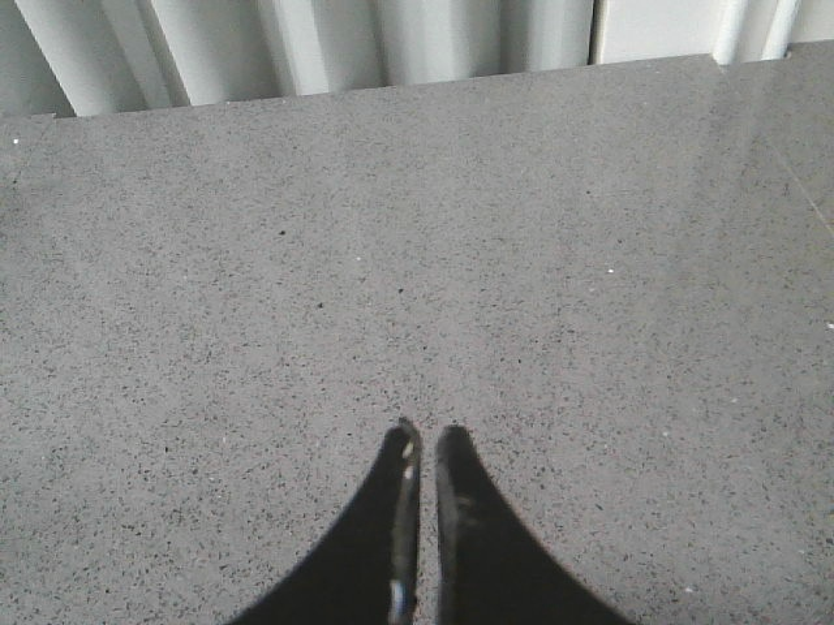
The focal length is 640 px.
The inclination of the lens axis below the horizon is 49 degrees.
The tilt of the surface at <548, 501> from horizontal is 0 degrees.
